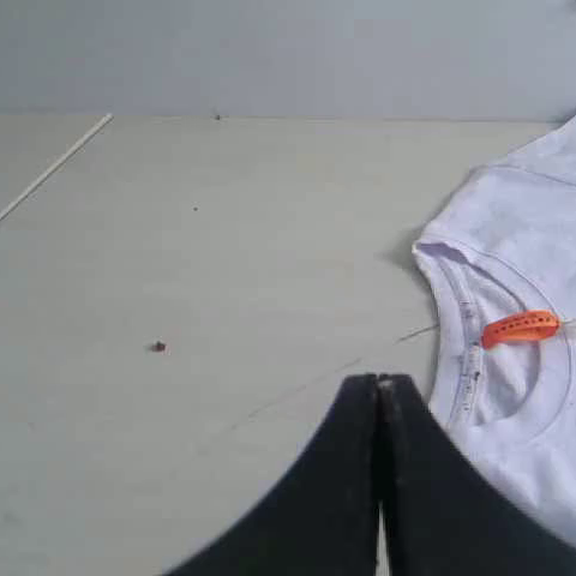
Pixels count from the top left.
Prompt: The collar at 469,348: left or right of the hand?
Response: right

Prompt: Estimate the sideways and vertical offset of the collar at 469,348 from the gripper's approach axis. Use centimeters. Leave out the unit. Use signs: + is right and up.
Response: [6.1, -11.0]

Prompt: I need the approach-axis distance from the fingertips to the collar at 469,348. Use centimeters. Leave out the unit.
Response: 22.9

